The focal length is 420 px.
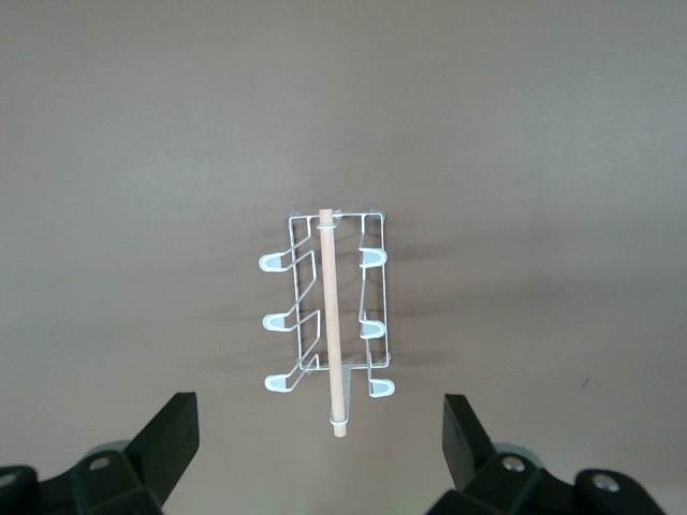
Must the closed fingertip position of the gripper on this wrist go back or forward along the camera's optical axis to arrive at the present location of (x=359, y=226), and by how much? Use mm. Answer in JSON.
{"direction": "forward", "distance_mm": 427}

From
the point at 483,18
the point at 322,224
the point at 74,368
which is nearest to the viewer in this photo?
the point at 322,224

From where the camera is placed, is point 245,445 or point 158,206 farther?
point 245,445

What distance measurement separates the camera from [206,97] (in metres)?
0.573

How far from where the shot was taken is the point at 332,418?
0.454m

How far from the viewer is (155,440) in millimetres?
116

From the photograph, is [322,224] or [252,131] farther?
[252,131]

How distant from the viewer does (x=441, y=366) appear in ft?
2.039

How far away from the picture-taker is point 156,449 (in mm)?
117

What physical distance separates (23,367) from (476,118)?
77.9 cm

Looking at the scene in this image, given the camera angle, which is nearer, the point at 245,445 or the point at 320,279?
the point at 320,279

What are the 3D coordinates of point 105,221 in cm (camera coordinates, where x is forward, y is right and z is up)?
(60.6, -35.4, 6.0)

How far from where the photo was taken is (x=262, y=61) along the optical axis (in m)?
0.562

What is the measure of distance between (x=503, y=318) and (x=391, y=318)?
0.539ft

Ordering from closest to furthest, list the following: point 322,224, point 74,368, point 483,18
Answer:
point 322,224 < point 483,18 < point 74,368

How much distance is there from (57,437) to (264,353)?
37.4 cm

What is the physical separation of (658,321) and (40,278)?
918 mm

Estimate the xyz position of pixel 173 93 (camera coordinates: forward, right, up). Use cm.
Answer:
(57.4, -24.1, 23.4)

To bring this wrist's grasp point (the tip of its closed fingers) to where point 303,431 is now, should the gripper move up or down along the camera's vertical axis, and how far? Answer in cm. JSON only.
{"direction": "down", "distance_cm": 20.3}

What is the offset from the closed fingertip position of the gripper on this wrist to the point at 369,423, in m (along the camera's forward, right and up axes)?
(0.477, 0.046, -0.187)

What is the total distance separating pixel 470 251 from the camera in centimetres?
59.2

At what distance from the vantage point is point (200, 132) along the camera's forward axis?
0.581m

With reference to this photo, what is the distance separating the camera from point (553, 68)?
1.798 ft

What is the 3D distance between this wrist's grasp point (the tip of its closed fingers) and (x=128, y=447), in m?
0.072

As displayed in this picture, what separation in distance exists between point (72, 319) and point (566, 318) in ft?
2.431

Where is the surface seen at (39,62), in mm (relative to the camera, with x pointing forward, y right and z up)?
(573, -427, 277)

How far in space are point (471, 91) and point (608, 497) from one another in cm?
55.5
